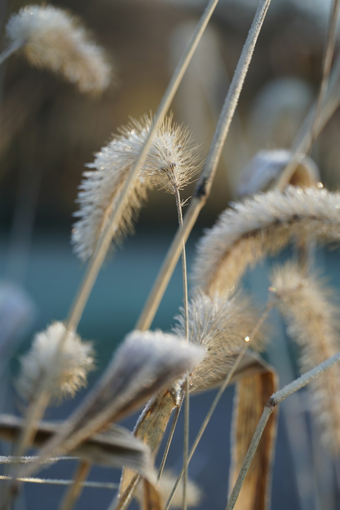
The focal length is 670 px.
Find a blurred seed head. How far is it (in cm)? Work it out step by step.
Position in the image: (59, 46)
Endpoints: (12, 14), (109, 81)
Apparent span = √((109 − 12)² + (81 − 14)²) = 118 px
Real span ≈ 5.0 cm
Distance from the camera = focal length × real span / apparent span = 670 × 5.0 / 118 = 28.4 cm
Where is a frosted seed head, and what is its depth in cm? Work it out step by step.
Position in the image: (217, 333)
Endpoints: (193, 390), (229, 297)
Apparent span = √((229 − 193)² + (390 − 297)²) = 100 px
Real span ≈ 3.0 cm
Distance from the camera = focal length × real span / apparent span = 670 × 3.0 / 100 = 20.1 cm
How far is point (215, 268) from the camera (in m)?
0.23
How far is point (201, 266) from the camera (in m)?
0.23
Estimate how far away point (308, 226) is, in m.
0.22
